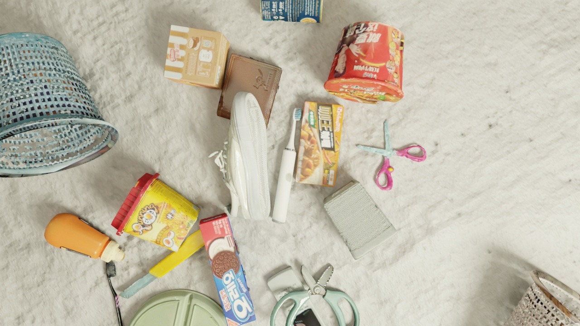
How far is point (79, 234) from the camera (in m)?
0.77
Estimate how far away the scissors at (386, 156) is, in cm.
78.4
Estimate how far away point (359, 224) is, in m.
0.71
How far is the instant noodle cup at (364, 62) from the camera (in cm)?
72.1
